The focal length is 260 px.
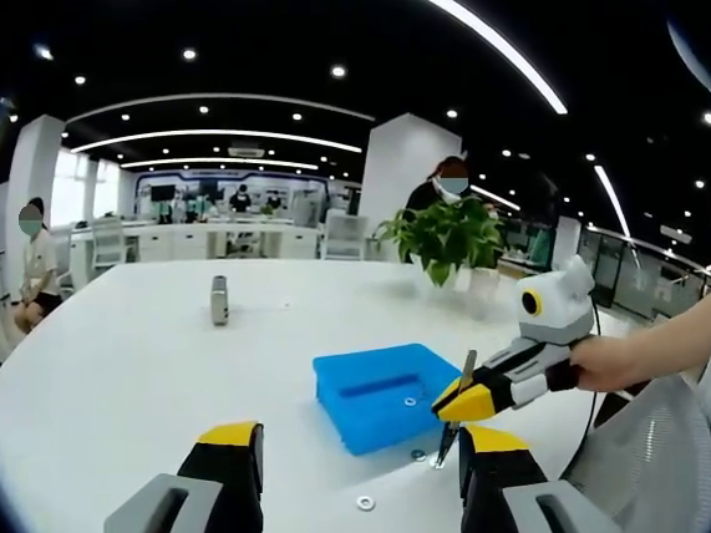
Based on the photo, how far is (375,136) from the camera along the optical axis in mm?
3671

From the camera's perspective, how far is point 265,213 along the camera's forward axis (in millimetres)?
5021

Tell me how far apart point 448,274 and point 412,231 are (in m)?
0.168

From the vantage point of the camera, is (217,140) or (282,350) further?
(217,140)

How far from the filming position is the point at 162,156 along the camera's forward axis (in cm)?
425.6

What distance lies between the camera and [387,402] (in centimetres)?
29.2

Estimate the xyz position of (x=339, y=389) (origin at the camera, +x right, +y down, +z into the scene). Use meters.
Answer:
(-0.021, 0.153, 0.303)

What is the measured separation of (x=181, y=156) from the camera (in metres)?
4.392

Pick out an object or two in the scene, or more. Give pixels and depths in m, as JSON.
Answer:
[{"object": "tweezers", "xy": [462, 387], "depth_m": 0.201}, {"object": "loose washer", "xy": [362, 504], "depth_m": 0.149}]

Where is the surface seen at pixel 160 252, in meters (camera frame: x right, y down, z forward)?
(-1.930, -0.210, 2.078)

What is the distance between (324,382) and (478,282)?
0.528m

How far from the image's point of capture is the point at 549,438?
0.213 m

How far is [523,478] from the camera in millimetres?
50

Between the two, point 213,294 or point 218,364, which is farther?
point 213,294

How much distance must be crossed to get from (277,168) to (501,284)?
15.819 ft

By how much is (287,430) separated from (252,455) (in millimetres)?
193

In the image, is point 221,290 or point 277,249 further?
point 277,249

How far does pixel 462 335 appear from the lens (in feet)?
1.760
